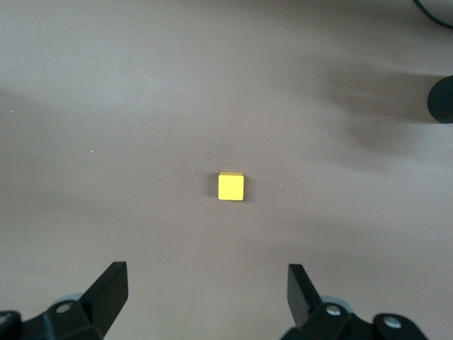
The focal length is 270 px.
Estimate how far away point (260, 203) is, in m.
0.59
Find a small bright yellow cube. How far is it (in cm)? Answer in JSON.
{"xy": [230, 180], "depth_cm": 53.9}
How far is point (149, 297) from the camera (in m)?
0.63
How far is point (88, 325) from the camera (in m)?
0.10
